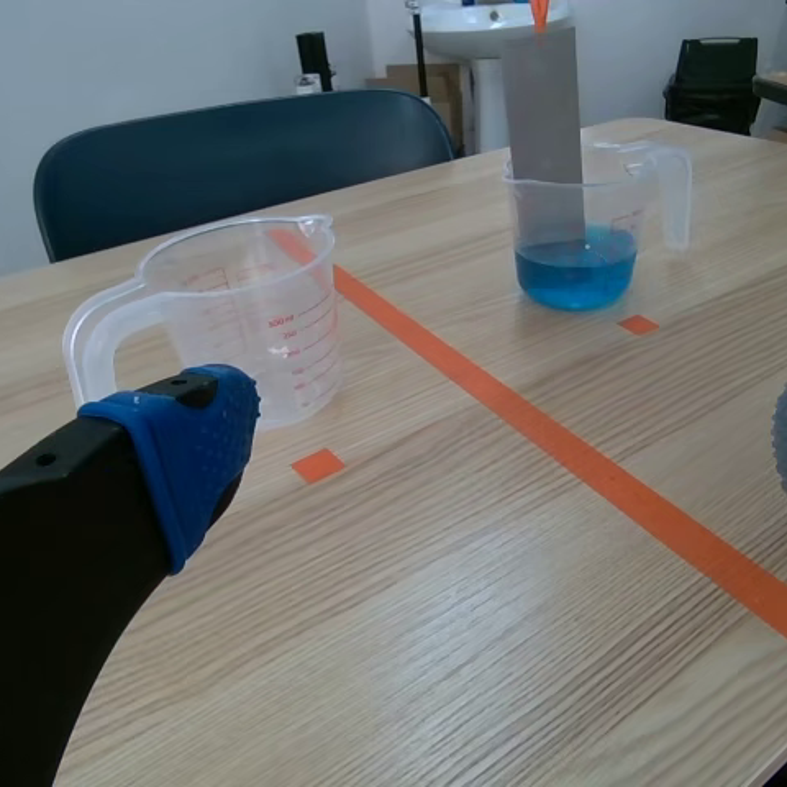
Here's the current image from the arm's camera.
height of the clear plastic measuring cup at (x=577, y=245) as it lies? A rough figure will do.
approx. 9 cm
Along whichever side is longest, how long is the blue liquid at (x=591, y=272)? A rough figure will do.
approx. 7 cm
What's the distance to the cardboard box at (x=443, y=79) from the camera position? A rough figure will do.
approx. 260 cm
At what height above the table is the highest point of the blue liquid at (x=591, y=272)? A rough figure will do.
approx. 5 cm
